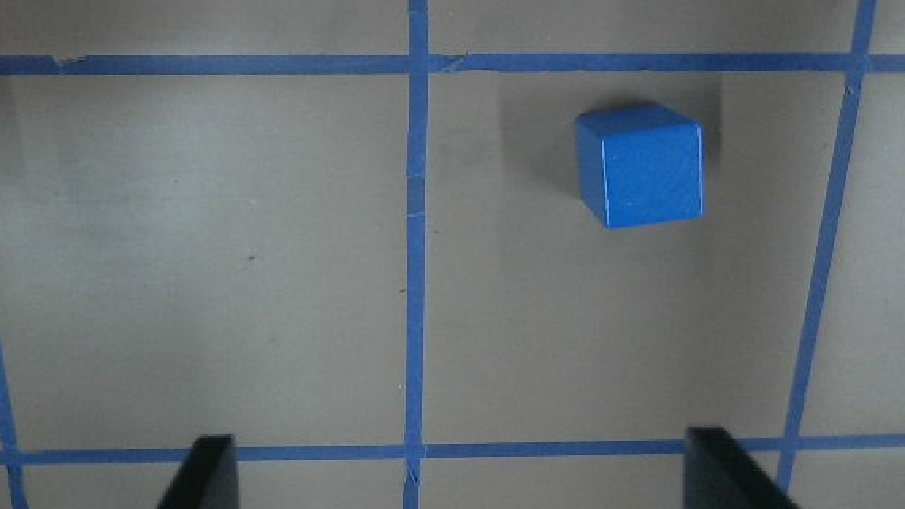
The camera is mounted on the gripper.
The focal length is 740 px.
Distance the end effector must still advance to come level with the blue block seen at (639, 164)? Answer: Approx. 203 millimetres.
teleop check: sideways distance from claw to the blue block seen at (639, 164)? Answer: 103 millimetres right.
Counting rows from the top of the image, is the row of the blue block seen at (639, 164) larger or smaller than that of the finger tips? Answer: Smaller.
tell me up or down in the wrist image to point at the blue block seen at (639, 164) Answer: Up.
